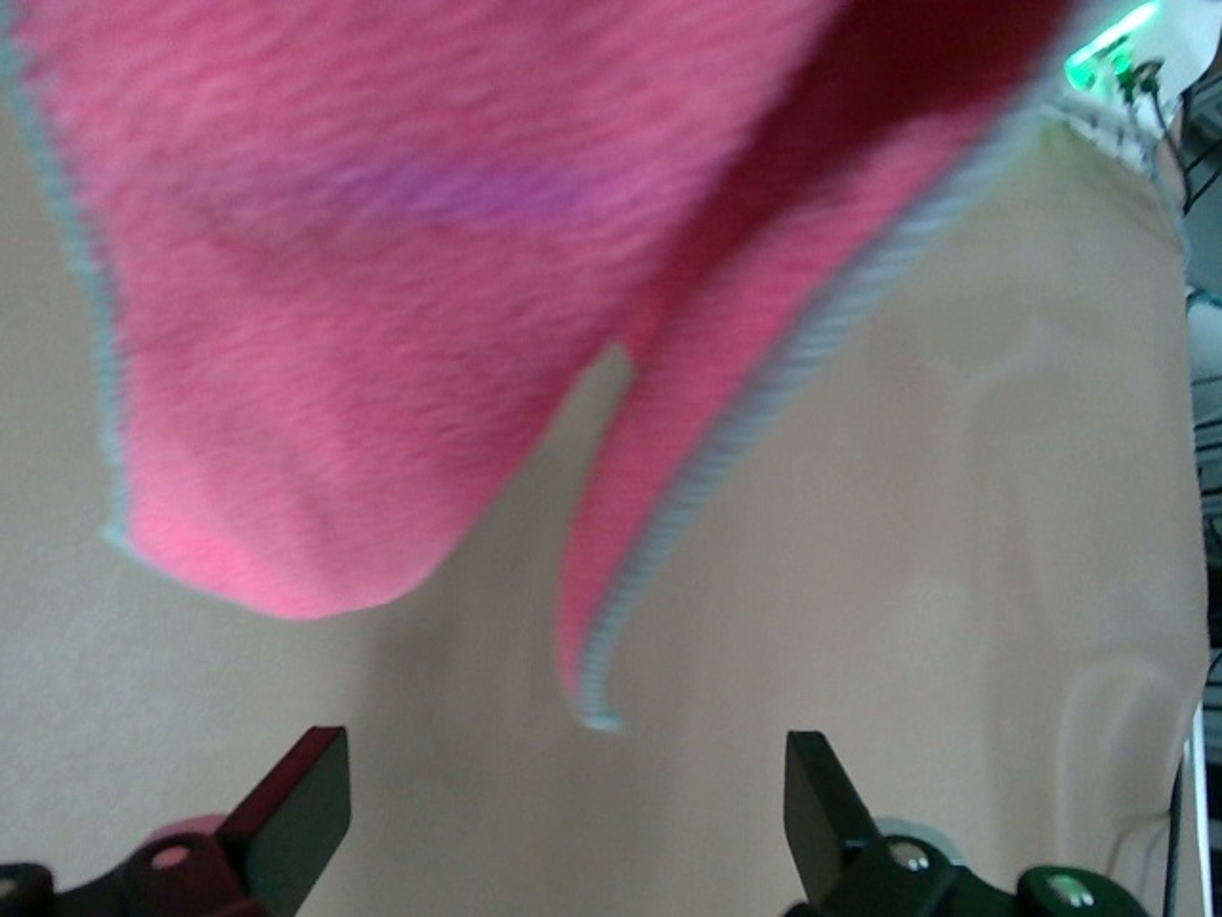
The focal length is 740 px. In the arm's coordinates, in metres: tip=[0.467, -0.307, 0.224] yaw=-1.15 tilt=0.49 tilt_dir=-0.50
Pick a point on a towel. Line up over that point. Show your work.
Towel: pixel (363, 224)
Spot straight below the gripper: (419, 677)
Gap right in the picture: about -0.051 m
Gap up in the picture: about 0.099 m
Picture right, in the arm's axes = (cos(yaw), sin(yaw)) = (cos(-1.15), sin(-1.15)) = (0.408, -0.913)
Picture up, in the arm's axes = (-sin(yaw), cos(yaw)) = (0.913, 0.408)
Move = gap right * picture right + gap up * picture up = -0.051 * (0.408, -0.913) + 0.099 * (0.913, 0.408) = (0.070, 0.087) m
Goal = tip + move = (0.467, -0.307) + (0.070, 0.087) = (0.537, -0.220) m
Length of the move = sqrt(0.070^2 + 0.087^2) = 0.112 m
Lined up before moving (within 0.02 m)? 0.112 >= 0.02, so no
